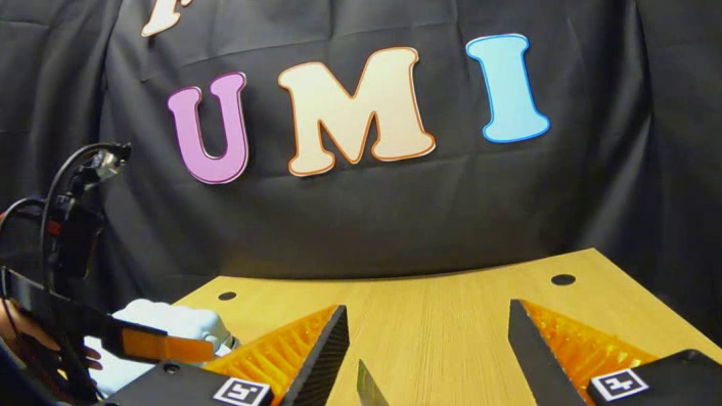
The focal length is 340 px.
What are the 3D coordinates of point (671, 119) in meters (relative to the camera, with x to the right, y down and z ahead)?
(0.772, -0.218, 0.524)

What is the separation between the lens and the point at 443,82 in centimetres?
70.6

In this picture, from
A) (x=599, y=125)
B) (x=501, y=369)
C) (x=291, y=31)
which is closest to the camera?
(x=501, y=369)

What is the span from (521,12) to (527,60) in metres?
0.159

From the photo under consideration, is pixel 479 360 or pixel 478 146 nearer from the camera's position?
pixel 479 360

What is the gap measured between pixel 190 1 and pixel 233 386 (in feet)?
3.881

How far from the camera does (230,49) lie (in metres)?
0.777

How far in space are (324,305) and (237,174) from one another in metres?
0.419

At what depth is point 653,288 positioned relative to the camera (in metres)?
0.661

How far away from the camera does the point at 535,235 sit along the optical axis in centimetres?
73.2

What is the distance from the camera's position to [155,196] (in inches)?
34.25

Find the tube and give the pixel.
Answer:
(376, 400)

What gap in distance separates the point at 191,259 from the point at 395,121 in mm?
759

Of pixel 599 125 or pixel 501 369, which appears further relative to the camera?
pixel 599 125

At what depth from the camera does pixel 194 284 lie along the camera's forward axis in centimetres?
92.9

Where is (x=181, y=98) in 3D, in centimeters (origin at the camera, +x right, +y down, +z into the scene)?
(-53.8, -31.2, 80.8)

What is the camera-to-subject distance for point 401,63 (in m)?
0.717

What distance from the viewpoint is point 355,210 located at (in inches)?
31.02
